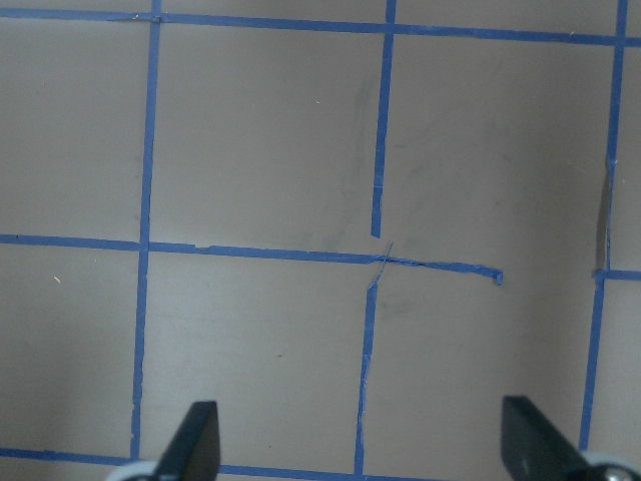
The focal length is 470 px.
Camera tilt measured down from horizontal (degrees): 87°
